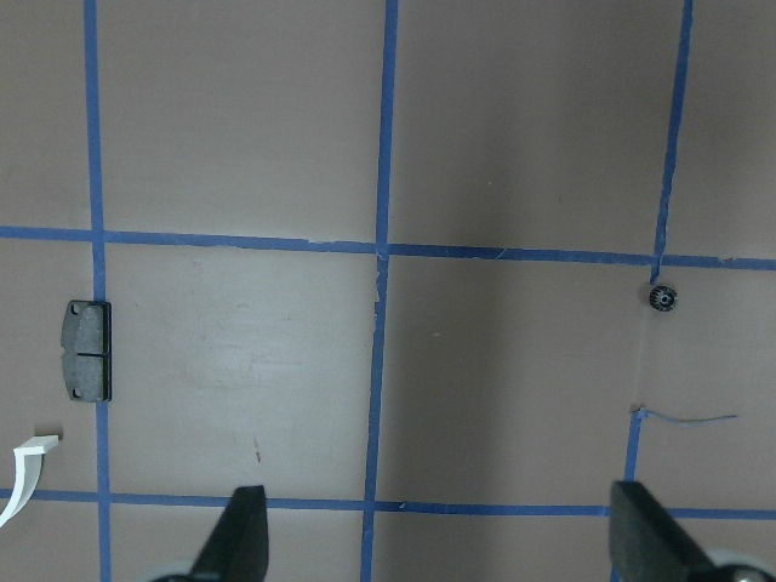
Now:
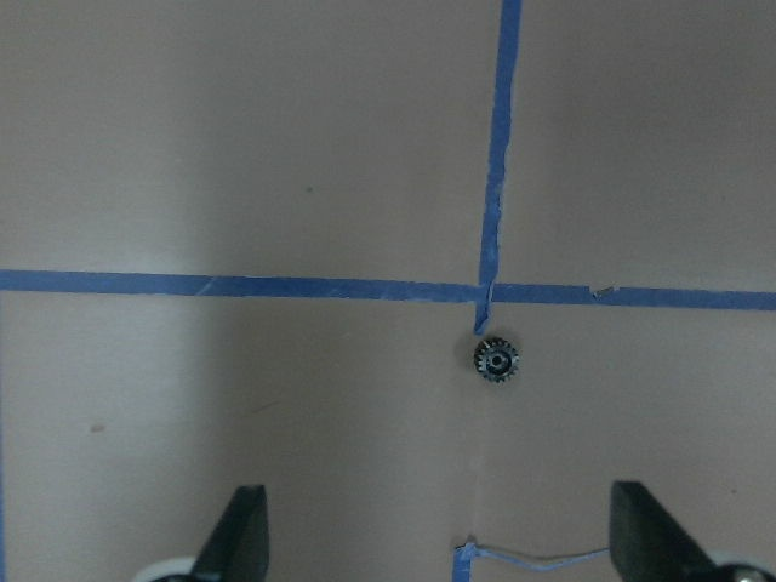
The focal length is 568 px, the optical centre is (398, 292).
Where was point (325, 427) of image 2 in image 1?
[561, 338]
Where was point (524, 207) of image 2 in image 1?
[681, 210]
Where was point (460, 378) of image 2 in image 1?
[640, 309]
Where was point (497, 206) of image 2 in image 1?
[666, 209]
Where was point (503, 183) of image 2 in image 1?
[670, 196]
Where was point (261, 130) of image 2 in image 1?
[539, 168]
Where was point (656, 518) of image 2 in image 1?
on the gripper
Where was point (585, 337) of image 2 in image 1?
[714, 286]
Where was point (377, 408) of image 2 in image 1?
[592, 326]
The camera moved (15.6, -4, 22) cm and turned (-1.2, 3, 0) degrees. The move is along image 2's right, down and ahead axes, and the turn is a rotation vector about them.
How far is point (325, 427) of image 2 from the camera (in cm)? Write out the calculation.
In image 1: (561, 338)
Lens distortion: small
Corrected for the turn = (561, 338) rotated by (1.2, -3, 0) degrees = (529, 326)
Parallax in x = 529 - 325 = 204 px
Pixels from centre = 529 - 398 = 131 px
Depth = (focal length · move right - pixels from centre · move ahead) / parallax = (568 · 15.6 - 131 · 22) / 204 = (8860.8 - 2882) / 204 = 5978.8 / 204 = 29.3 cm
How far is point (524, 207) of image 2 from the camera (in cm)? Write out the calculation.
In image 1: (681, 210)
Lens distortion: small
Corrected for the turn = (681, 210) rotated by (1.2, -3, 0) degrees = (646, 200)
Parallax in x = 646 - 524 = 122 px
Pixels from centre = 646 - 398 = 248 px
Depth = (focal length · move right - pixels from centre · move ahead) / parallax = (568 · 15.6 - 248 · 22) / 122 = (8860.8 - 5456) / 122 = 3404.8 / 122 = 27.9 cm
